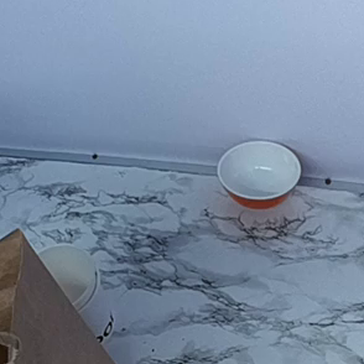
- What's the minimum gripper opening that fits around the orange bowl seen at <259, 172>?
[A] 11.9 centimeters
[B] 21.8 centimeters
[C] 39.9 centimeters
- [A] 11.9 centimeters
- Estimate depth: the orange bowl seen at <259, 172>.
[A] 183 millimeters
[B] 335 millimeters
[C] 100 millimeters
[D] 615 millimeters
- [D] 615 millimeters
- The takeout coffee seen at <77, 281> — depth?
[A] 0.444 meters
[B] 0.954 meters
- [A] 0.444 meters
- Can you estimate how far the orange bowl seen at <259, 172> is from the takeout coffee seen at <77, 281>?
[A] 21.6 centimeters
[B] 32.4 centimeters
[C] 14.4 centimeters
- [B] 32.4 centimeters
